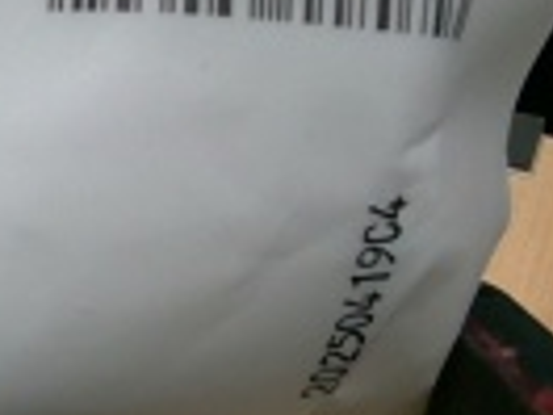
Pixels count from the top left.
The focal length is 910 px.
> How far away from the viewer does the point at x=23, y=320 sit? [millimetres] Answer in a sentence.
The distance from the camera to the point at x=23, y=320 is 59 mm.
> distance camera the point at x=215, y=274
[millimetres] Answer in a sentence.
From the viewpoint of this photo, the point at x=215, y=274 is 63 mm away.
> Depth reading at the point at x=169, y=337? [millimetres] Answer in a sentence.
From where the picture was taken, the point at x=169, y=337 is about 63 mm away.
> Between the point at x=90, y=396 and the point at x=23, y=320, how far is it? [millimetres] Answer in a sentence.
As the crow flies, the point at x=23, y=320 to the point at x=90, y=396 is 8 mm.
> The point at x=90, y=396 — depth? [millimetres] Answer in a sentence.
The camera depth at the point at x=90, y=396 is 63 mm.
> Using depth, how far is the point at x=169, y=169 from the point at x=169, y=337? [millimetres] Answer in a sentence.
Measured in 3D, the distance from the point at x=169, y=169 to the point at x=169, y=337 is 12 mm.
